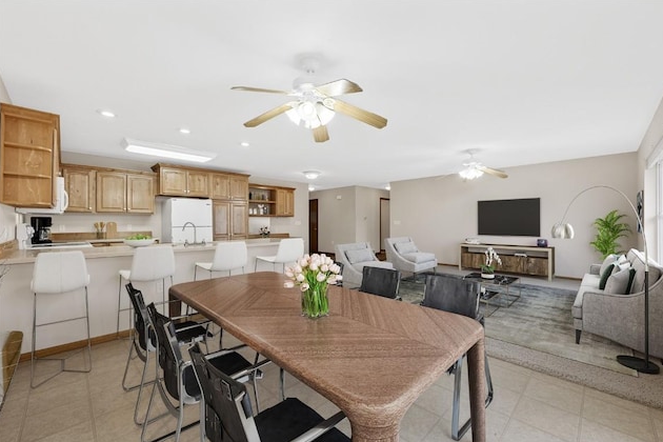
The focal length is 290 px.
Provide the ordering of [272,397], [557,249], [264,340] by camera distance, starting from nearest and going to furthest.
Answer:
[264,340] < [272,397] < [557,249]

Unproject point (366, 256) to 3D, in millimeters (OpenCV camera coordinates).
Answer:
(708, 704, 5834)

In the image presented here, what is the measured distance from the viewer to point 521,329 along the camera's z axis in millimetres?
3257

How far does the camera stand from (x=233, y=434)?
964 millimetres

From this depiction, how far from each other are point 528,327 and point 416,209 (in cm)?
524

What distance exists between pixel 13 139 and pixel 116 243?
2951 mm

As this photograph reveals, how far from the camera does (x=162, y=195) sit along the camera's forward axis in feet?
18.0

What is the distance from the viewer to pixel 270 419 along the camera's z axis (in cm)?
127

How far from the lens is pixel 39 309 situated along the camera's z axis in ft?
9.06

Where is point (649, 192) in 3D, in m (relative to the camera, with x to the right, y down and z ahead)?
(4.70, -0.43, 4.27)

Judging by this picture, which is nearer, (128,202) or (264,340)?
(264,340)

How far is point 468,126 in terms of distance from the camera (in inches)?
147

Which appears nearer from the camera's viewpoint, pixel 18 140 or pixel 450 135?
pixel 18 140

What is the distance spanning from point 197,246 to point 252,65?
2.40m

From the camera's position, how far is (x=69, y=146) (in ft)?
15.0

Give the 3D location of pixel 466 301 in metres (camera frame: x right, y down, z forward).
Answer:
(0.96, 0.57, 2.07)

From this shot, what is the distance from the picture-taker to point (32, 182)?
2.64 m

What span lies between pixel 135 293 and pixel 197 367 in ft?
3.64

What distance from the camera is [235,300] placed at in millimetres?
2037

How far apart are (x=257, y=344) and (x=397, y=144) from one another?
3918mm

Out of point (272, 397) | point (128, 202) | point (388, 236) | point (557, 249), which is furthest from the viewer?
point (388, 236)

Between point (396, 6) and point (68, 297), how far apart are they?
12.4ft
